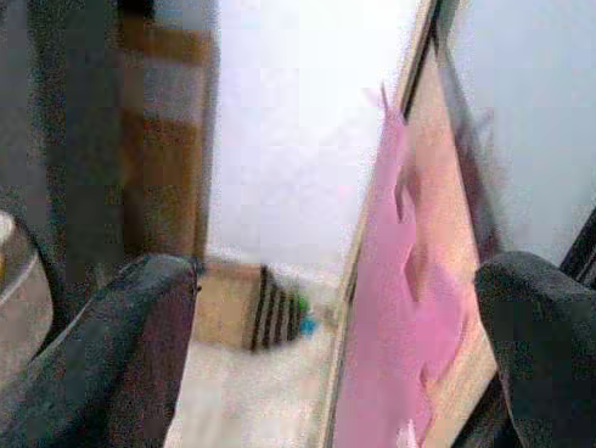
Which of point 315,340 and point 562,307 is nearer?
point 562,307

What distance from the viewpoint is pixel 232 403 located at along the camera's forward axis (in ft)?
3.27

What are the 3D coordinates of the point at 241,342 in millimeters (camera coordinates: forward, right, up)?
(1114, -128, -269)

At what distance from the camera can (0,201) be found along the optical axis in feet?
2.43

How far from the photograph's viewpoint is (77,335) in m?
0.07

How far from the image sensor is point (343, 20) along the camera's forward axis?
934 mm

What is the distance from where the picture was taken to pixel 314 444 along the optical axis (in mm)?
957

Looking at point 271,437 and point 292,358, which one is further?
point 292,358

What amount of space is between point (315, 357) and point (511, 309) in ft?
3.59

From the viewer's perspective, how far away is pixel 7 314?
0.68 metres

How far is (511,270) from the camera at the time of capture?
0.09 meters

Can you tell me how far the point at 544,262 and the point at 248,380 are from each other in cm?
102.5

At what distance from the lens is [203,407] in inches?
38.52

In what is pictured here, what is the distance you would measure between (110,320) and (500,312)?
0.227 ft

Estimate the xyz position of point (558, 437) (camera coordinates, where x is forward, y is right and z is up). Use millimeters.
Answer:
(74, 40, -33)

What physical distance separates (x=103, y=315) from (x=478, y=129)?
0.40m

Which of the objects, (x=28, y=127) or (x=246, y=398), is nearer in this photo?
(x=28, y=127)

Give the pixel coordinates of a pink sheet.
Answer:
[397,353]
